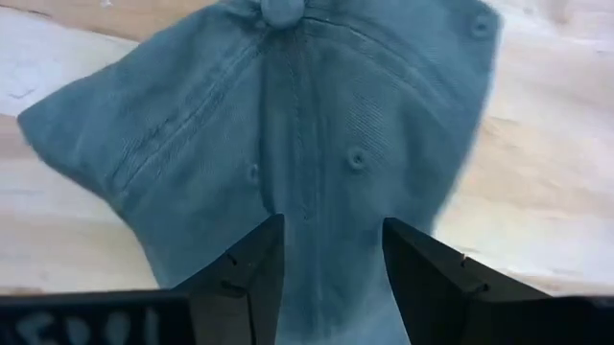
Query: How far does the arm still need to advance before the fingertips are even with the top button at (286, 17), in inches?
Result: 1.7 inches
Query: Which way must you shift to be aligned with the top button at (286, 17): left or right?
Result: left
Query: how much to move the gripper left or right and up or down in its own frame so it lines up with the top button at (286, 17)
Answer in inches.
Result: left: 0.8 inches, up: 2.9 inches
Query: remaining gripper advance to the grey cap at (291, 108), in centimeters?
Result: 3.6 centimeters
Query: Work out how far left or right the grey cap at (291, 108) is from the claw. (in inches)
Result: left: 0.7 inches
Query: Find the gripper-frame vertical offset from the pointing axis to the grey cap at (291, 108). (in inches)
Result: up: 1.5 inches
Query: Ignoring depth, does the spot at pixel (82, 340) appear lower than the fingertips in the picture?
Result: yes
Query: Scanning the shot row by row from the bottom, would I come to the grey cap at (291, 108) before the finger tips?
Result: no
